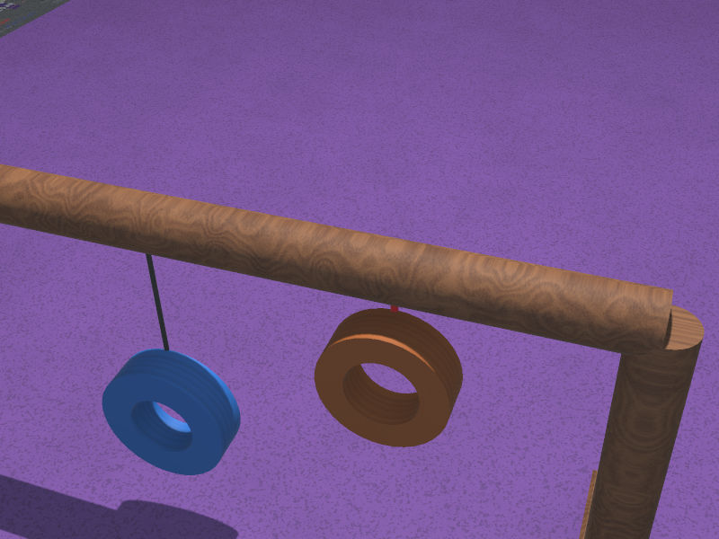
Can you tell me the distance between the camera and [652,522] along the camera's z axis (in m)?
0.36

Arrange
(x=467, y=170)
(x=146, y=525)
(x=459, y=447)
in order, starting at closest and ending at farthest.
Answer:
(x=146, y=525) → (x=459, y=447) → (x=467, y=170)

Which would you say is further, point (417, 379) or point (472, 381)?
point (472, 381)

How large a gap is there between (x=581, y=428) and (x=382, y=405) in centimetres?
18.6

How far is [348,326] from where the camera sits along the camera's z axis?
0.35 metres

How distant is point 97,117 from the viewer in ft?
2.77

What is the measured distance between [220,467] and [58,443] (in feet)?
0.32

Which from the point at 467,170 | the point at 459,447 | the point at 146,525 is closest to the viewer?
the point at 146,525

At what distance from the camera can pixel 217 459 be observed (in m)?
0.42

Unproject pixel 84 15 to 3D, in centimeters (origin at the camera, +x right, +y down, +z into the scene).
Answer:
(-32.2, -29.7, 105.7)

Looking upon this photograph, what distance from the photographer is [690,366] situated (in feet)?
1.02

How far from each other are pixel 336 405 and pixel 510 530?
0.15 m

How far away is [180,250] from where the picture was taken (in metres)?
0.36

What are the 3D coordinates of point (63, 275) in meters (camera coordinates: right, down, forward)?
(-0.211, 0.004, 0.642)

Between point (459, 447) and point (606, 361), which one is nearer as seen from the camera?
point (459, 447)

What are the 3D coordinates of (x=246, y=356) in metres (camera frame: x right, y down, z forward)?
(-0.071, 0.055, 0.568)

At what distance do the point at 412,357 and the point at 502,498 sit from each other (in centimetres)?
17.1

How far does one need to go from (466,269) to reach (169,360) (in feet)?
0.51

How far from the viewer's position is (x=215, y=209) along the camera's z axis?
0.36m

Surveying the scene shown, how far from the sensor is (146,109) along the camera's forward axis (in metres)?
0.85

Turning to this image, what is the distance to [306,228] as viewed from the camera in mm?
344

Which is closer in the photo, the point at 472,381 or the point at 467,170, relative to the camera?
the point at 472,381

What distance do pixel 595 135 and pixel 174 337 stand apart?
422 mm
